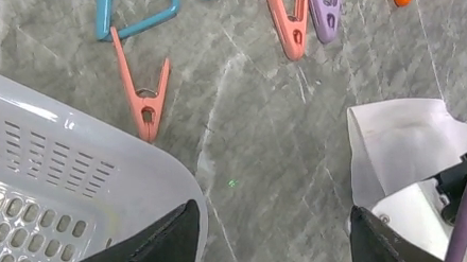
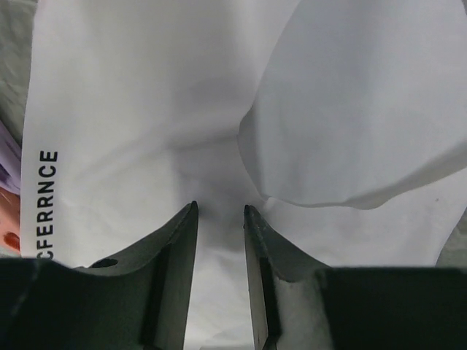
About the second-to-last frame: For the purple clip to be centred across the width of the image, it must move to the left.
